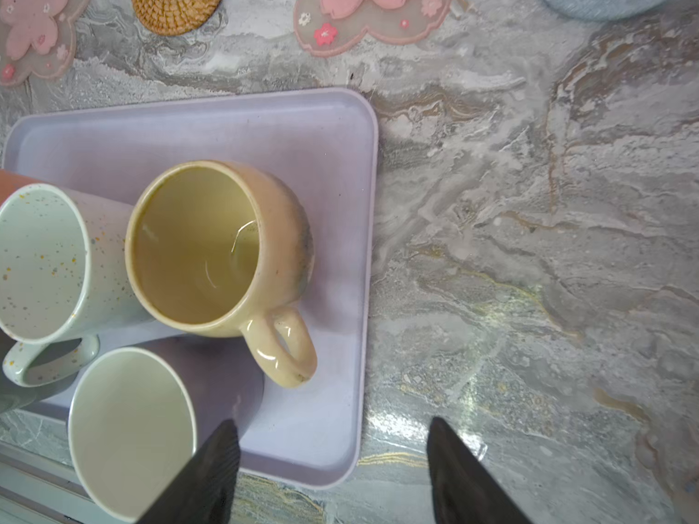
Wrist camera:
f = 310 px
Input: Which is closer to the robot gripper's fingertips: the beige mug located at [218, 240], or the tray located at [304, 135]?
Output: The beige mug.
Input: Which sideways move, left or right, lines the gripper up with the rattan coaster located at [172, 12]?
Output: Left.
